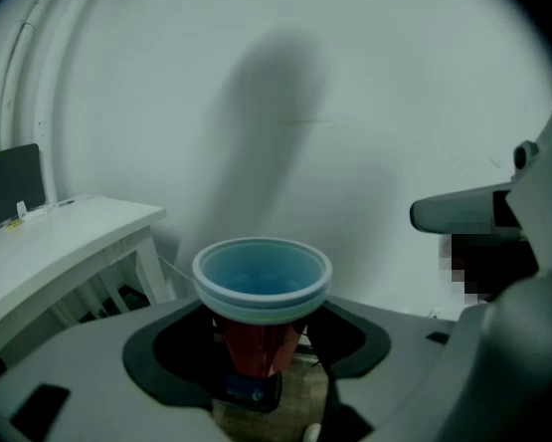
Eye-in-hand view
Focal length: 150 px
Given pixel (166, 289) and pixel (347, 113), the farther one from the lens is pixel (166, 289).
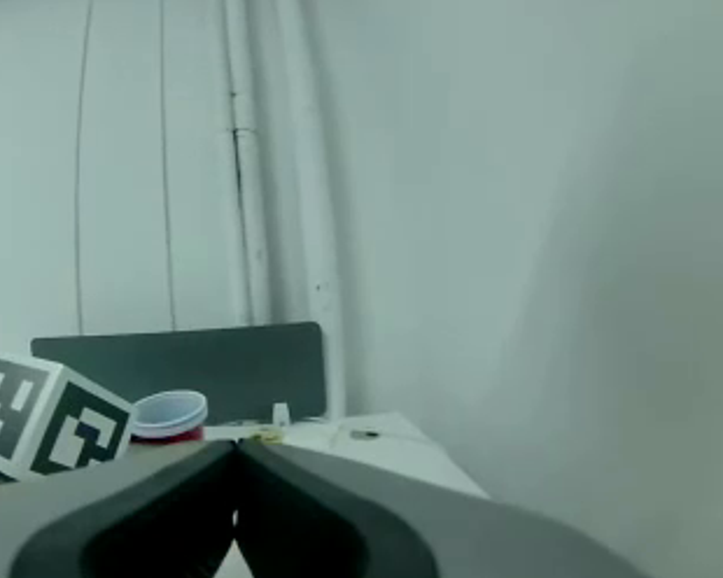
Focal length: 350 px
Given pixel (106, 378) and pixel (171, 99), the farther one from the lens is pixel (171, 99).
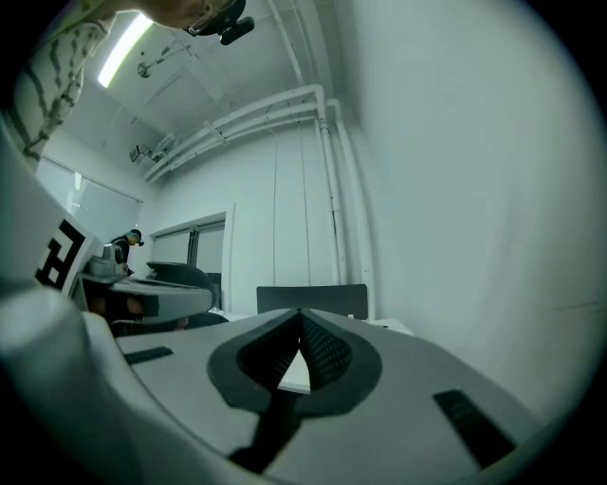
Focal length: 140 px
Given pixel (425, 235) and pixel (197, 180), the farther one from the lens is pixel (197, 180).
